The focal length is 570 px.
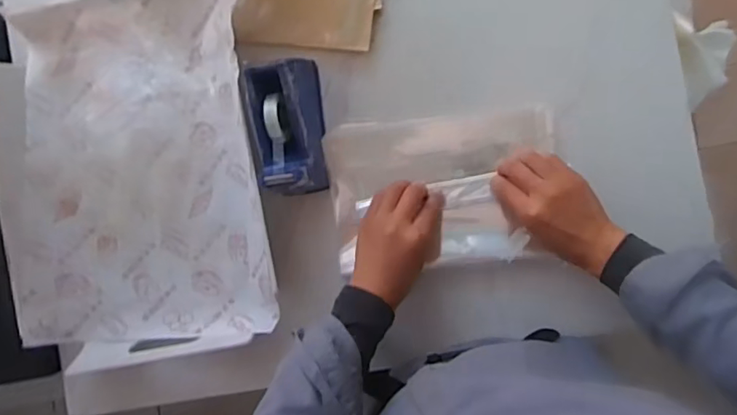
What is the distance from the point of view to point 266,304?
0.620 m

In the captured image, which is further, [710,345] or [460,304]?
[460,304]

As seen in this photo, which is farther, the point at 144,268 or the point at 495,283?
the point at 144,268

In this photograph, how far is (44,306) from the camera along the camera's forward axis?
653 mm

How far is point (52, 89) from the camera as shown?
66.5cm

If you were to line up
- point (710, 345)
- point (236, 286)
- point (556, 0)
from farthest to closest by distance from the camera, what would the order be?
1. point (236, 286)
2. point (556, 0)
3. point (710, 345)

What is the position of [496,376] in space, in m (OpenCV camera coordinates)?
(0.105, 0.137, 0.455)

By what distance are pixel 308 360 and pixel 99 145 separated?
335 mm

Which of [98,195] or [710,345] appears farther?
[98,195]

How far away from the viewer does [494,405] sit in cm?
38.5

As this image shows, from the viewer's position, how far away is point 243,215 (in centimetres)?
62.3

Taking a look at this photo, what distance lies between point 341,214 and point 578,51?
31.0 centimetres

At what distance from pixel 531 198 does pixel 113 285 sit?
0.463 m

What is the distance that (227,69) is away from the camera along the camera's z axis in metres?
0.593

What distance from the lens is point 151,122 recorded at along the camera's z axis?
64.0 cm

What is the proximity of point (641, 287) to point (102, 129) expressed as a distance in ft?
1.836

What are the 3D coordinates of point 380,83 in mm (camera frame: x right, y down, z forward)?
(15, -137, 620)

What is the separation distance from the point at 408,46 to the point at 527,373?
36.1cm

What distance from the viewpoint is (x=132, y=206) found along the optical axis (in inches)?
25.74

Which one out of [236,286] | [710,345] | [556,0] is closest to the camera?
[710,345]

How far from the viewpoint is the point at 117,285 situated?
0.662 metres

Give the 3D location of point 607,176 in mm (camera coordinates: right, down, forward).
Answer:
(259, -33, 584)

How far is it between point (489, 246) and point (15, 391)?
64.05 inches
